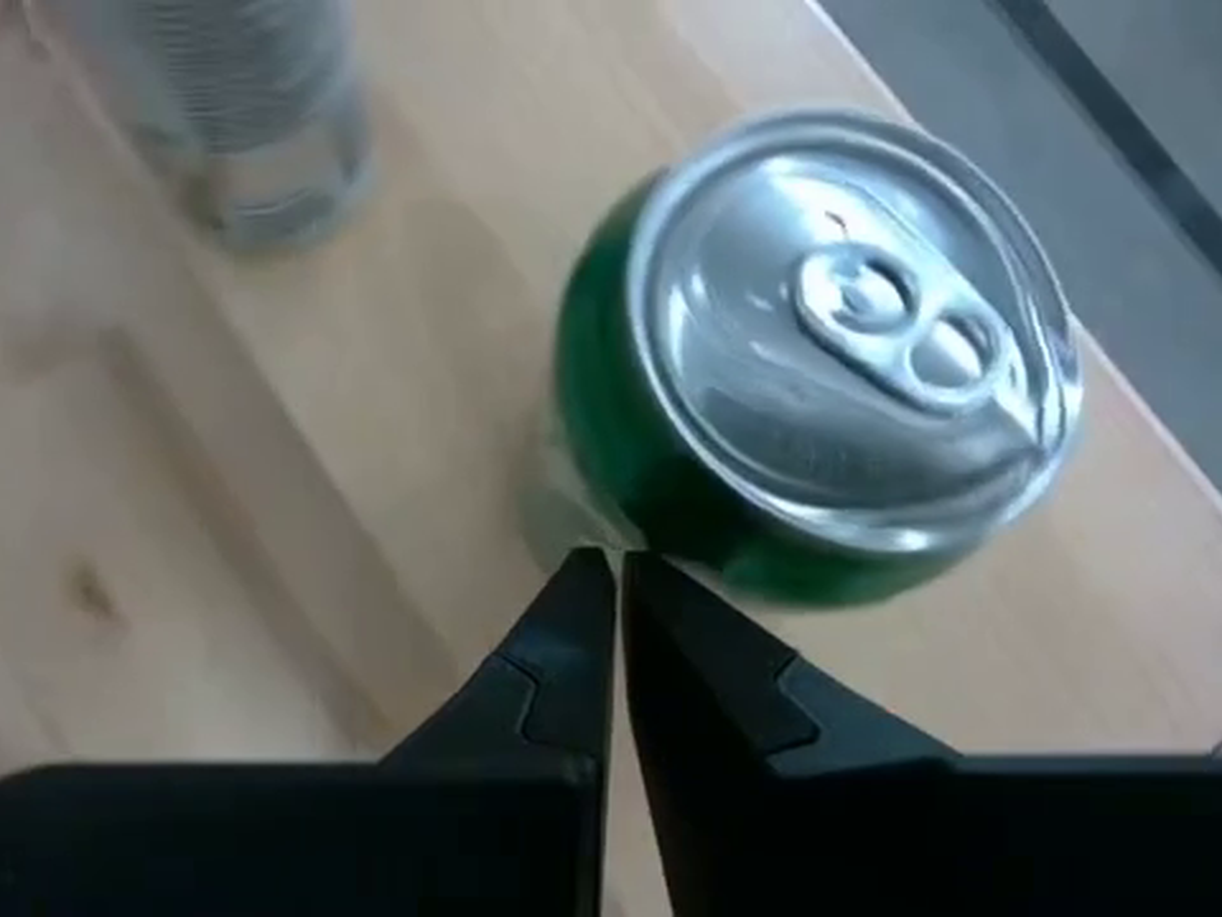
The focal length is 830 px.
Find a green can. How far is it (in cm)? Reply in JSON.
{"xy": [828, 357], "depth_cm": 9.8}
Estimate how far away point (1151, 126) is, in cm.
130.0
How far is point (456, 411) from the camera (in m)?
0.213
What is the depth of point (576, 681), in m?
0.069
